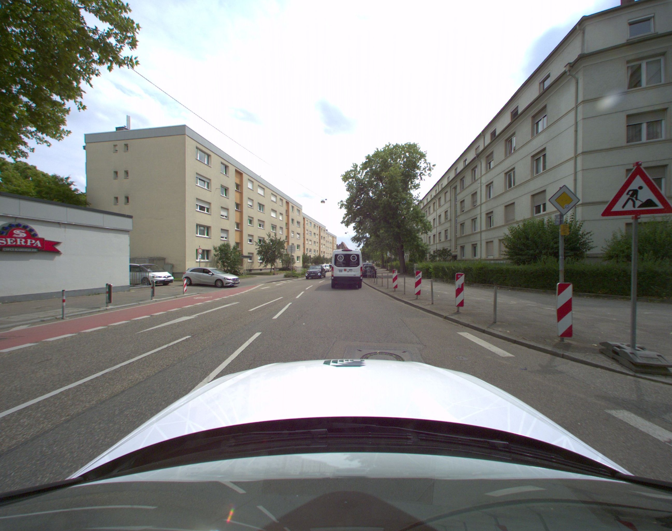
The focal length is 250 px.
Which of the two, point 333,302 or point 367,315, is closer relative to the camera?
point 367,315

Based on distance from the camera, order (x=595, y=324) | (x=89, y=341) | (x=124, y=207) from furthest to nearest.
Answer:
(x=124, y=207), (x=595, y=324), (x=89, y=341)

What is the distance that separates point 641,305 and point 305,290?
537 inches

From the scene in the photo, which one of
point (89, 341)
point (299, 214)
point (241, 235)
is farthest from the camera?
point (299, 214)

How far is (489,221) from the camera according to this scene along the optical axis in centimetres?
2681

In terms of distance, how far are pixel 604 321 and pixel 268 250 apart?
3653 centimetres

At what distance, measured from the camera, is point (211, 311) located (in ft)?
28.8

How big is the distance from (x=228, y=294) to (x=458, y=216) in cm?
3201

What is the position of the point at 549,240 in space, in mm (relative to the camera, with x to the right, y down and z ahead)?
(10384, -1164, 12500)

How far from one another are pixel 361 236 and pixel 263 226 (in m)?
36.7

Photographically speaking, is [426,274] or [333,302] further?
[426,274]

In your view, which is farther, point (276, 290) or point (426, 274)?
point (426, 274)

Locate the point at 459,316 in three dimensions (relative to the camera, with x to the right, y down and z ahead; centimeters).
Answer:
(336, 147, 711)

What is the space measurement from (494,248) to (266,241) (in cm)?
3405

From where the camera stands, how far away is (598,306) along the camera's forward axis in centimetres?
796

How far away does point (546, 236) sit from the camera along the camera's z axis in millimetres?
12778

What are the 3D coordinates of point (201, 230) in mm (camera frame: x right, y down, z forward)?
(-16010, -3777, 28986)

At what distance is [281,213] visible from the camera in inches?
1989

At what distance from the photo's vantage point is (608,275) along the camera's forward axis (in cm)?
961

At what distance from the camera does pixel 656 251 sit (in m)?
9.45

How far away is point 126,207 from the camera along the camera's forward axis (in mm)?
26974

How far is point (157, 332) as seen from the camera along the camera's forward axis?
5.97 m

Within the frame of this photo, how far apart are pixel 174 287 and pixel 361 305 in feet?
51.0
